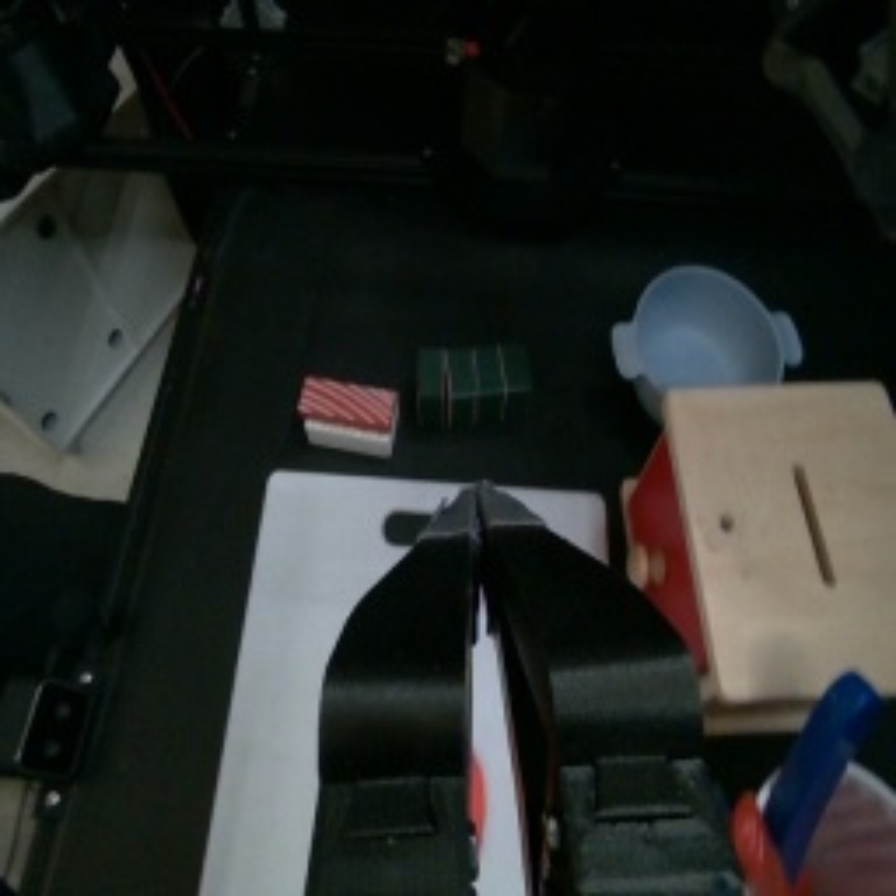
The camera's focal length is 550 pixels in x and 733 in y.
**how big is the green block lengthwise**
9.3 centimetres.

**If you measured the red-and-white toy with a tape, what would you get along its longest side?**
7.8 centimetres.

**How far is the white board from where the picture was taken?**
38.1 centimetres.

